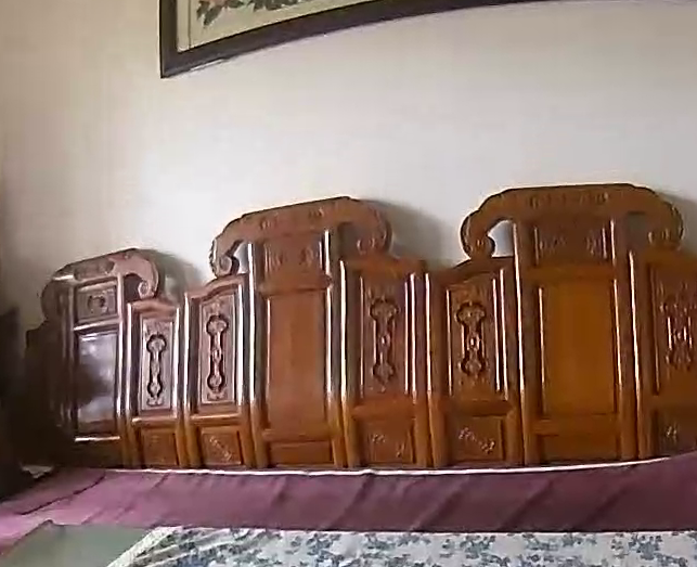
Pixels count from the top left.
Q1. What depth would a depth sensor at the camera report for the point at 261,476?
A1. 161 cm

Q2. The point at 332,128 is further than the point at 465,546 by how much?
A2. 94 cm

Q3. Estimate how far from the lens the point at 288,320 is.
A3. 176 cm

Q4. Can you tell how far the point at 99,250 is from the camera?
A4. 208 cm

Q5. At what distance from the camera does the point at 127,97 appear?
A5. 202 cm

